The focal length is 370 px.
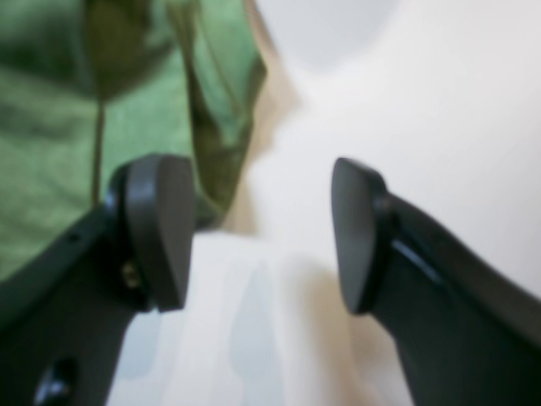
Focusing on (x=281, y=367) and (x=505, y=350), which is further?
(x=281, y=367)

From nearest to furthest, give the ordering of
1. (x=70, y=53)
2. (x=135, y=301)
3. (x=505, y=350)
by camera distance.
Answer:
(x=505, y=350), (x=135, y=301), (x=70, y=53)

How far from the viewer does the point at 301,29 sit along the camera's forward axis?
0.573ft

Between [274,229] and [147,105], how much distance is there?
7.9cm

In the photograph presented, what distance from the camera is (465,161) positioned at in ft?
0.596

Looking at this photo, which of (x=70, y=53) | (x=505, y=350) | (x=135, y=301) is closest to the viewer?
(x=505, y=350)

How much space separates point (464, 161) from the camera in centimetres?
18.2

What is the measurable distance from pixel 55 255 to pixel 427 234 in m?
0.076

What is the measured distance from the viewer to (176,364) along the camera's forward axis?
0.161 metres

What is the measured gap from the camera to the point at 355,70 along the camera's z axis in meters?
0.177

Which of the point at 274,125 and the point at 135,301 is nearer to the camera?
the point at 135,301

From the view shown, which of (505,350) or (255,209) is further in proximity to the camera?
(255,209)

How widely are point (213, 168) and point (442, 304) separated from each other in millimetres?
119

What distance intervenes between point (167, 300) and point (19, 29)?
13.1cm

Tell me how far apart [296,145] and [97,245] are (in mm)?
112

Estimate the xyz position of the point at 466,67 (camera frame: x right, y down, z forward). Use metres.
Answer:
(0.095, -0.066, 0.184)

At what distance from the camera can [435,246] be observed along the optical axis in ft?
0.242

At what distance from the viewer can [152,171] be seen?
0.263 feet

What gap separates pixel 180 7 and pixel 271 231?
0.109m

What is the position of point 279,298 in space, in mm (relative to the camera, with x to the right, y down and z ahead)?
(4, 44, 168)

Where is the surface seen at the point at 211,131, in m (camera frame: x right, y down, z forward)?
(-0.027, -0.032, 0.166)

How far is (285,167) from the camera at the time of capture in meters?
0.171

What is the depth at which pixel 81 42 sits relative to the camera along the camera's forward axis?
0.487 feet
